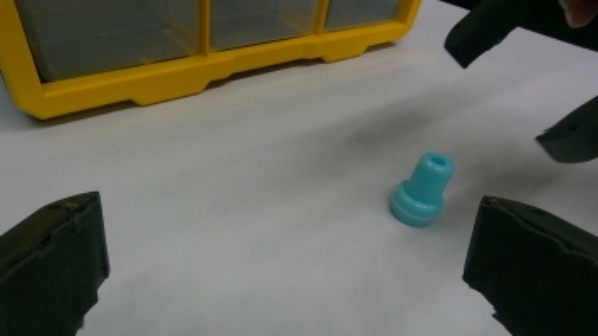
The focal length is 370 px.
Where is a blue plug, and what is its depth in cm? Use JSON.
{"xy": [415, 200], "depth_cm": 19.6}
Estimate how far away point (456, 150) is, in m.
0.264
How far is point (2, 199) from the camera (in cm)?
19.0
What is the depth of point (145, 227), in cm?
18.5
